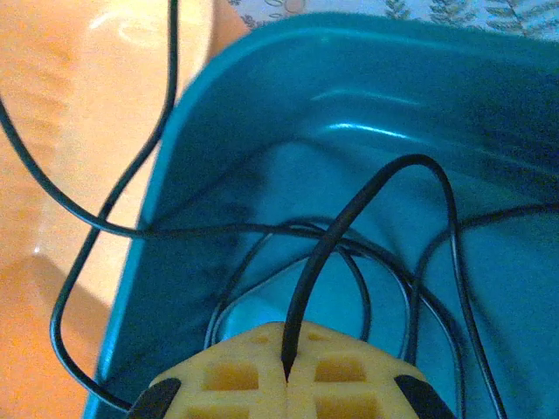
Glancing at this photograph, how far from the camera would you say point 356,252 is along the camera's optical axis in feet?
0.483

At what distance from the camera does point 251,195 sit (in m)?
0.159

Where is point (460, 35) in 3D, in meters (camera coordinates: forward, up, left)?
(0.078, 0.040, -0.041)

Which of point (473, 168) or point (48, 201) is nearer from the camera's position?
point (473, 168)

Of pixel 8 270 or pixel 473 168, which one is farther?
pixel 8 270

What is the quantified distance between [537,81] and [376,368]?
7.4 cm

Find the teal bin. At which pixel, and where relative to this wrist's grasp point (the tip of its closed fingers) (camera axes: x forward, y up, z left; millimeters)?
[262,113], offset (37, 72, 9)

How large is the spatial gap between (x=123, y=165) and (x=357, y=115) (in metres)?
0.146

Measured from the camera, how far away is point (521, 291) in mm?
125

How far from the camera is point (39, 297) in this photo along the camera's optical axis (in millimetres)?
238

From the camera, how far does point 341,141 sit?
149 mm

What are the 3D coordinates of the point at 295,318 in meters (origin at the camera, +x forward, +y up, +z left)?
(0.072, -0.023, -0.003)

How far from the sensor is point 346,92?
0.121 metres

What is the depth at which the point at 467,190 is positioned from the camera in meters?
0.132

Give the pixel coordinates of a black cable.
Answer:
(365, 189)

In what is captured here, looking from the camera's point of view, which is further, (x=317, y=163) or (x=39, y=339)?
(x=39, y=339)

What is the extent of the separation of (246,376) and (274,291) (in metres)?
0.094

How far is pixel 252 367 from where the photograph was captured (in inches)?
2.75

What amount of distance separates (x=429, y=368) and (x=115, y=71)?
0.768 feet
